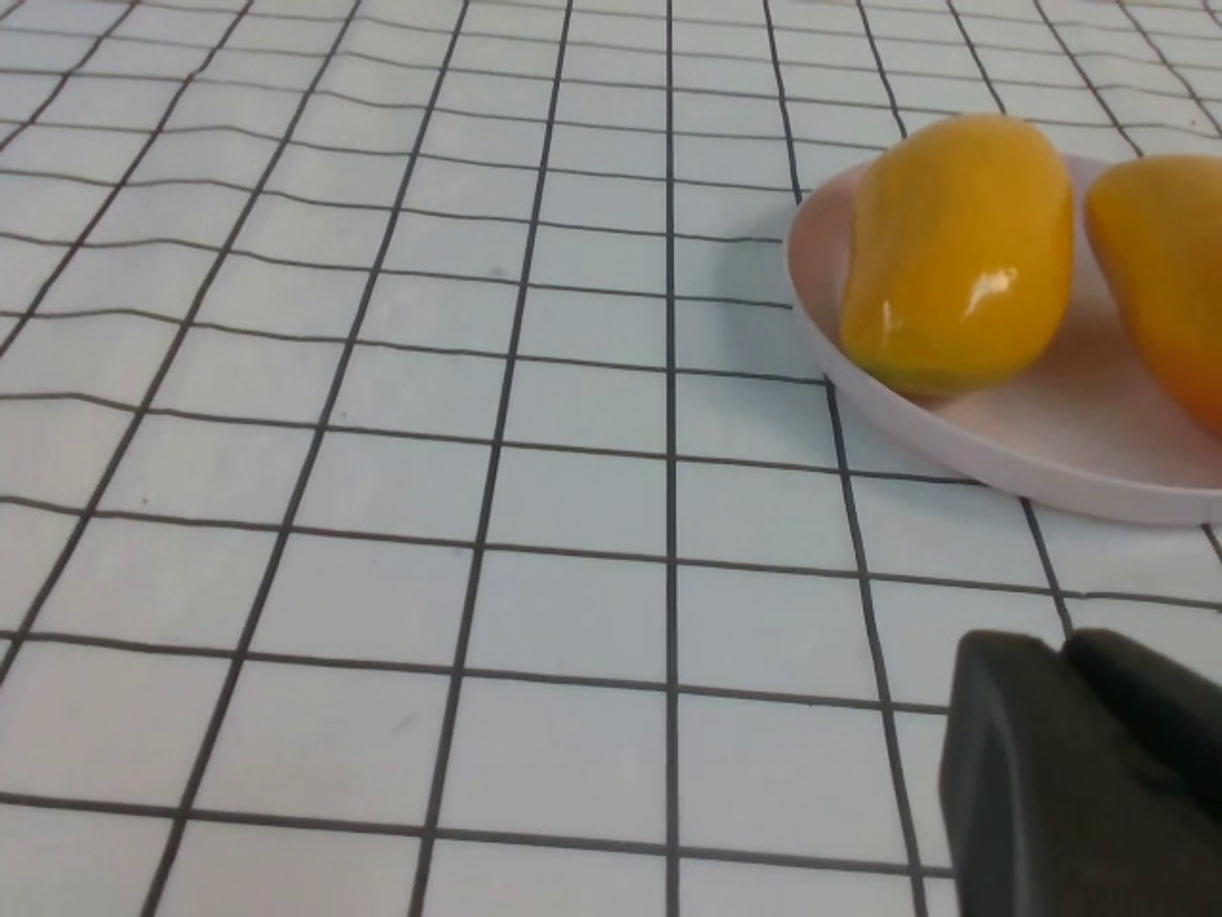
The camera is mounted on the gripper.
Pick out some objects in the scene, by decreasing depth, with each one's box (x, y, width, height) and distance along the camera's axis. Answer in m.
pink plate: [785, 164, 437, 359]; 0.338 m
yellow mango: [1085, 155, 137, 281]; 0.330 m
yellow mango: [840, 115, 233, 280]; 0.306 m

